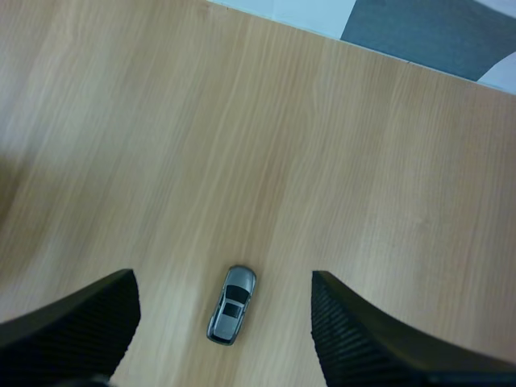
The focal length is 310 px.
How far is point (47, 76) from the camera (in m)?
0.301
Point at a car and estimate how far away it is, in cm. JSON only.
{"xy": [226, 318], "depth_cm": 26.1}
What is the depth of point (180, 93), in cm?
30.8
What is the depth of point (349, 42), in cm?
33.1
